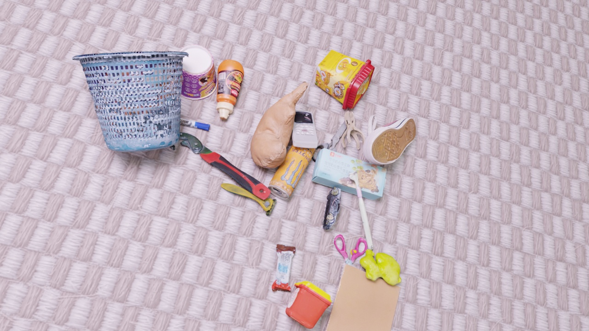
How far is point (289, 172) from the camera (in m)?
0.972
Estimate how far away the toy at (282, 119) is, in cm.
99.1
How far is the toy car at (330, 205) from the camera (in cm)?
99.2
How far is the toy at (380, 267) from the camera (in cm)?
96.9
